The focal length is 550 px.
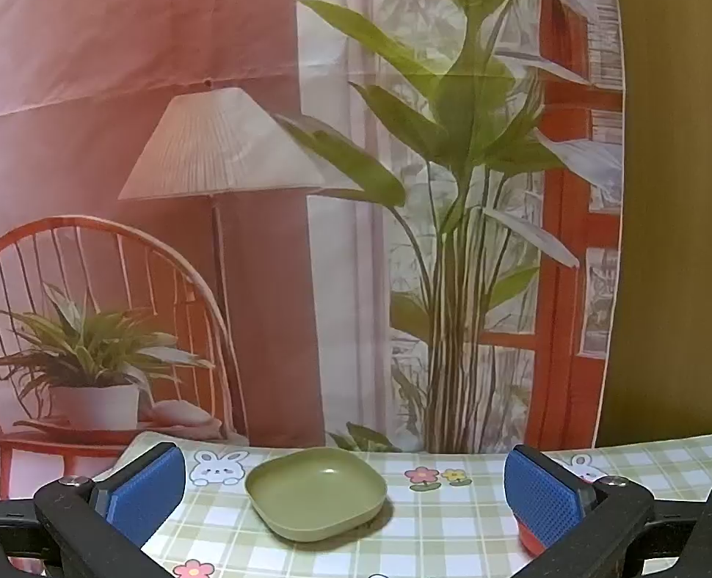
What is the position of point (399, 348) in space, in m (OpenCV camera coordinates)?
(0.053, 0.071, 0.674)

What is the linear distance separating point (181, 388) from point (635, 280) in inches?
23.50

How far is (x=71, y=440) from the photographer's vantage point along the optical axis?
733mm

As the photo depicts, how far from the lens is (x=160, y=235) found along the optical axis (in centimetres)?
61.2

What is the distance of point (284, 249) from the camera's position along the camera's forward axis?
62.3 cm

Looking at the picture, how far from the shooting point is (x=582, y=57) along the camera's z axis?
0.529 metres

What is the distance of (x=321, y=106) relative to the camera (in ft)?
1.836

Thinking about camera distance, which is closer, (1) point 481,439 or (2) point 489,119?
(2) point 489,119

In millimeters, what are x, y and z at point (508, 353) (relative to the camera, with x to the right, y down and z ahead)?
(187, 78, 664)

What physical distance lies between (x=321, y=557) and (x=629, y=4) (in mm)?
679

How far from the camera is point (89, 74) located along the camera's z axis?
1.766 feet

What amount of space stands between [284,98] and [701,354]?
605 mm

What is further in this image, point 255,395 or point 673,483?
point 255,395

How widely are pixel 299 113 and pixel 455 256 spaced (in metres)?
0.233

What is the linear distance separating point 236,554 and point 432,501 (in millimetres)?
224

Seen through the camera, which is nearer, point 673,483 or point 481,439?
point 673,483

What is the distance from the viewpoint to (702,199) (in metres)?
0.559

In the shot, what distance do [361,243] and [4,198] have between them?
1.462 feet

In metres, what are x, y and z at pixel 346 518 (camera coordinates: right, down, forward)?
(-0.008, 0.227, 0.519)

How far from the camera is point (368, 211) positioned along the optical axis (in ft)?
1.982

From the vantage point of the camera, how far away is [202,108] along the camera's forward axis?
55.6cm
